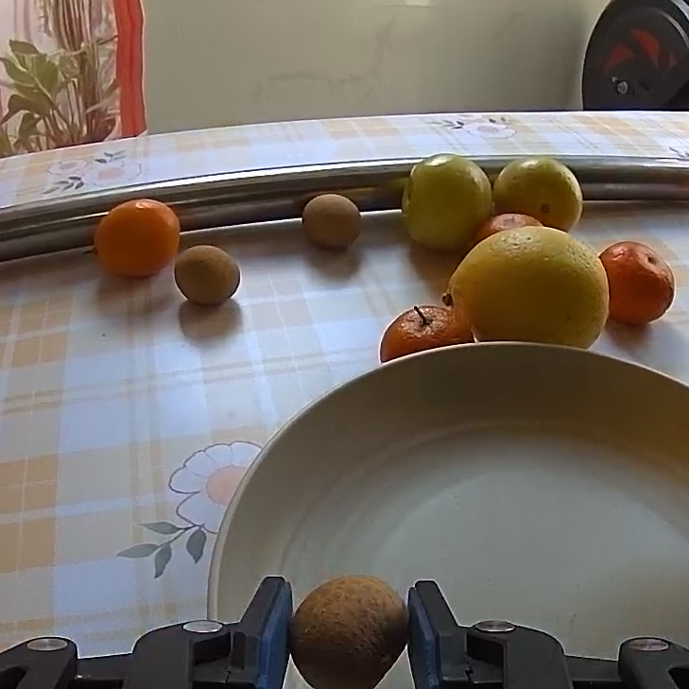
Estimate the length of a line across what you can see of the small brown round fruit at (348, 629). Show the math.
True span ≈ 2.6 cm
Edge pixels: (308, 682), (385, 583)
Span in the image = √((385 - 308)² + (682 - 583)²) = 125 px
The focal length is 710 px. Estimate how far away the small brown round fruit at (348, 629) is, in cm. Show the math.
Depth = focal length · true span / span in the image = 710 · 2.6 / 125 = 14.8 cm
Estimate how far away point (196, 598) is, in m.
0.20
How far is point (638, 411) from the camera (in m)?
0.24
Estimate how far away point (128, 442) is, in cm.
24.4
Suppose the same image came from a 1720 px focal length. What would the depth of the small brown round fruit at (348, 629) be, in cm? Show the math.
Depth = focal length · true span / span in the image = 1720 · 2.6 / 125 = 35.8 cm
